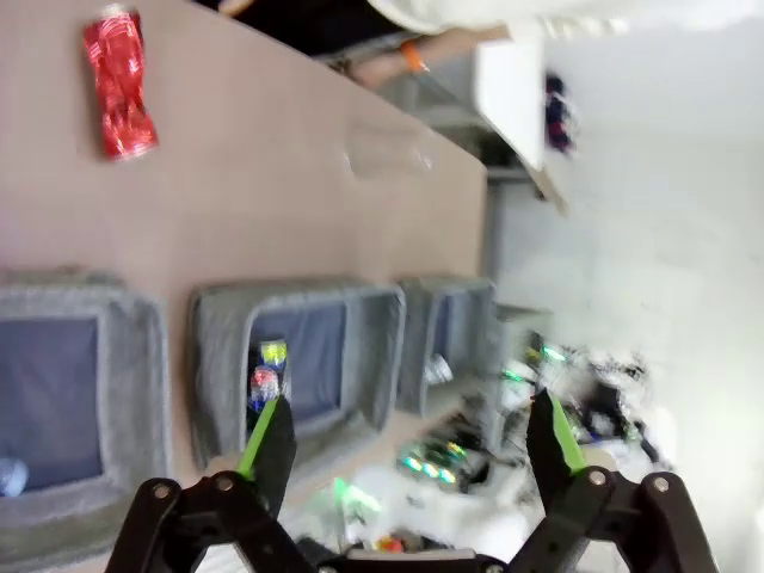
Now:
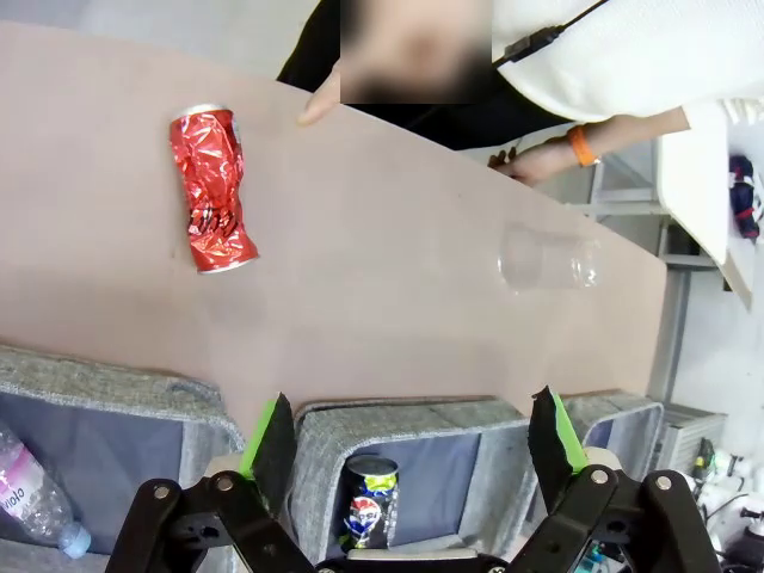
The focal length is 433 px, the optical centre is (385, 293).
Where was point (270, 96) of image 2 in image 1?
[166, 3]
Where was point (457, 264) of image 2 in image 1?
[313, 156]
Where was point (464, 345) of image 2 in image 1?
[322, 229]
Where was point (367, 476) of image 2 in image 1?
[263, 350]
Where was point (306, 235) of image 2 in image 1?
[192, 128]
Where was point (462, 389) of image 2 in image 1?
[323, 270]
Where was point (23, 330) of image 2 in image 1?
out of view
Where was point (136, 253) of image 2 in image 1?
[48, 149]
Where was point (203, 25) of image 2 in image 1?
out of view
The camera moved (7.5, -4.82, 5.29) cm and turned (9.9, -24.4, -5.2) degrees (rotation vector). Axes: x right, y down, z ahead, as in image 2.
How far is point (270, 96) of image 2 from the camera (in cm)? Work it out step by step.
Same point in image 1: (166, 3)
Lens distortion: too large to triangulate
Estimated depth: about 36.5 cm
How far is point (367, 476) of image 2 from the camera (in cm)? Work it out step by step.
Same point in image 1: (263, 350)
Lens distortion: too large to triangulate
Estimated depth: about 40.3 cm
